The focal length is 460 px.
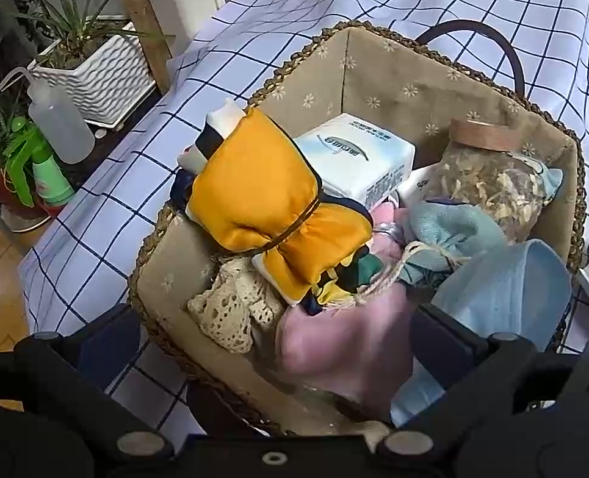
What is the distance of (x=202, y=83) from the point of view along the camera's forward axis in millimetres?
342

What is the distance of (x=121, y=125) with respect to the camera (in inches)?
23.65

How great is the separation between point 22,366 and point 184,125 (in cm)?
27.0

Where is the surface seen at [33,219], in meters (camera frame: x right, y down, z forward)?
(-0.547, -0.033, 0.851)

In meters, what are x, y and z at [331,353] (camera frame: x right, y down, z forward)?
(0.016, 0.050, 0.195)

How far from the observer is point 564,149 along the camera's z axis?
247mm

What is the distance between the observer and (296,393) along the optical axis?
0.665 feet

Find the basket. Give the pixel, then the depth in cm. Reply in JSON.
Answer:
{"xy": [401, 86], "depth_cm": 27.9}

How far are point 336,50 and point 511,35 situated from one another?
21.2cm

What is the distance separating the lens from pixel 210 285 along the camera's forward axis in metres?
0.226

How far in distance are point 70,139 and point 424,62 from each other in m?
0.487

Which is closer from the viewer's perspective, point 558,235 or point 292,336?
point 292,336

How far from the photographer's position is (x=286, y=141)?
18.0 centimetres

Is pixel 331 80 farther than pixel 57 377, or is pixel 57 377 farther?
pixel 331 80

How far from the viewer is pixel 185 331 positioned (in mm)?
191

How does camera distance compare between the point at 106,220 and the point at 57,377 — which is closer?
the point at 57,377

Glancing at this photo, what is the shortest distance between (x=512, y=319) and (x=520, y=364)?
0.199 ft

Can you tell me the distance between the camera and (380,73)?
0.918 ft
